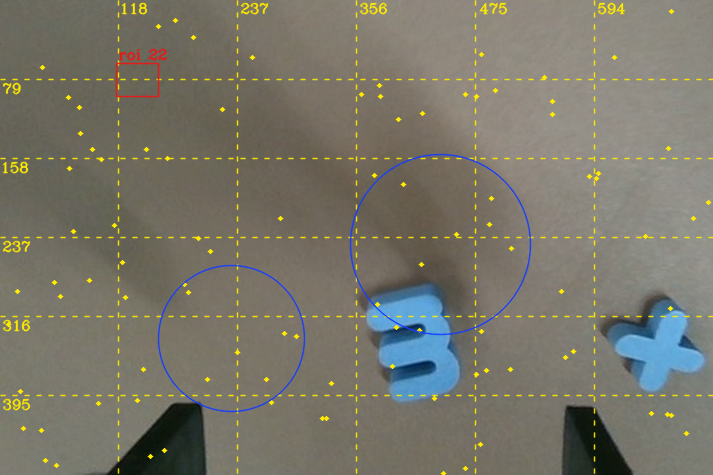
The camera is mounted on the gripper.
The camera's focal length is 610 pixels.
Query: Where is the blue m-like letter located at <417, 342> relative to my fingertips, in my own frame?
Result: 9 millimeters to the right, 18 millimeters up, 30 millimeters forward
